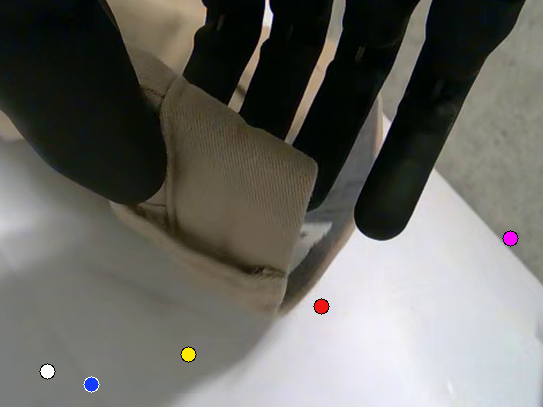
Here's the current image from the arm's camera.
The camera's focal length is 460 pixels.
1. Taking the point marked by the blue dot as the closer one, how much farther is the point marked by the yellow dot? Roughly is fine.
About 3 cm further away.
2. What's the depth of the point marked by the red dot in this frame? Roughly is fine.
Estimated at 24 cm.
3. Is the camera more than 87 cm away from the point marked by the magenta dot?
No
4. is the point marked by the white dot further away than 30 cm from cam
No
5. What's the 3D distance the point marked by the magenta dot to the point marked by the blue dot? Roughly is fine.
Close to 56 cm.
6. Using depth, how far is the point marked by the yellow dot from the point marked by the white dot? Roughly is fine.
Approximately 5 cm.
